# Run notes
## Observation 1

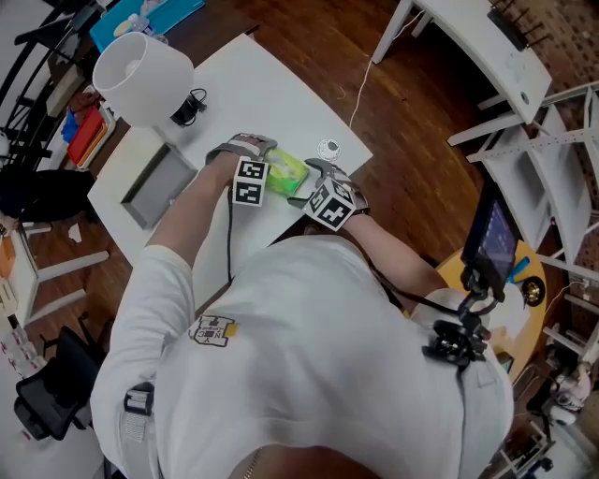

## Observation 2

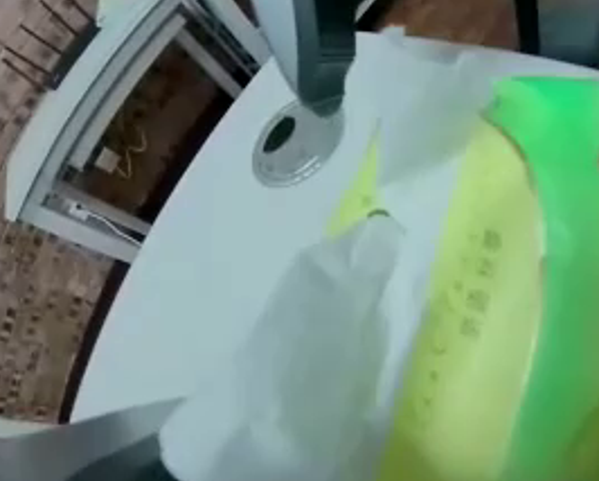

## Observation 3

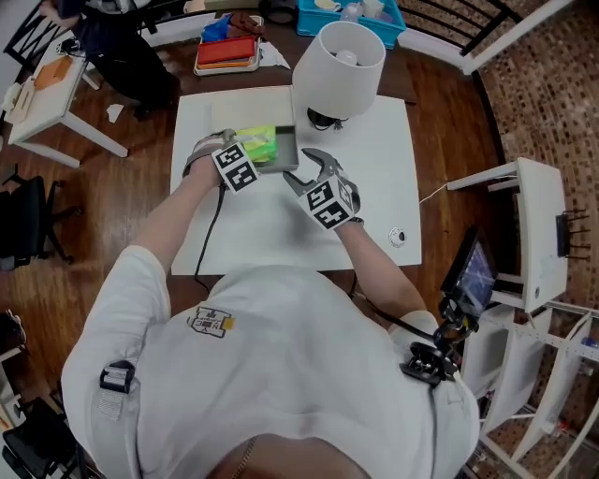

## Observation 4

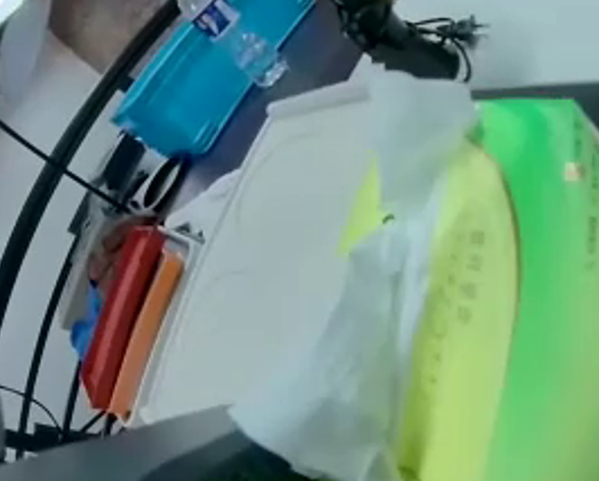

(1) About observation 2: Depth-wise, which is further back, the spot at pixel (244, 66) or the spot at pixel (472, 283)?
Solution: the spot at pixel (244, 66)
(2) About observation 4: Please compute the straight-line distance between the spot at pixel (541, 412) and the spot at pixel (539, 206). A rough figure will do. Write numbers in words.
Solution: six centimetres
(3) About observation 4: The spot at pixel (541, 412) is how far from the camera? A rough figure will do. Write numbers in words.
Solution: six centimetres
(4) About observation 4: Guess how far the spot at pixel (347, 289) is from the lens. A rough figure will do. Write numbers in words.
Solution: eight centimetres
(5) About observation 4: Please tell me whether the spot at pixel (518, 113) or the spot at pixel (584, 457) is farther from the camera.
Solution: the spot at pixel (518, 113)
